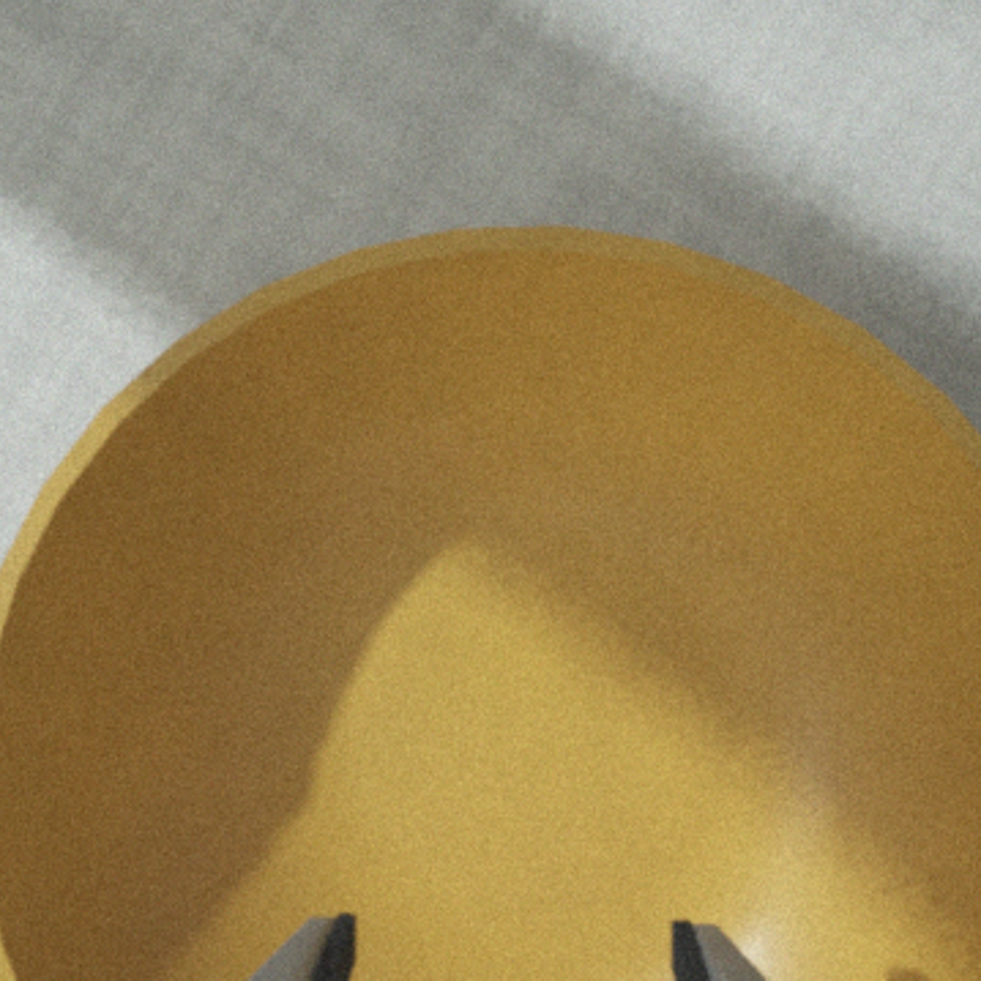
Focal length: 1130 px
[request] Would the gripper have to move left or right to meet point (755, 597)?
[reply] Right
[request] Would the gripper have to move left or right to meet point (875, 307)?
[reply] Right
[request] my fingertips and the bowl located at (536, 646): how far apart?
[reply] Approx. 6.0 centimetres
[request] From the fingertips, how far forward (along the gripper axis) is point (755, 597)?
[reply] Approx. 5.0 centimetres
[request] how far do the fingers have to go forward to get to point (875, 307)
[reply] Approx. 5.2 centimetres
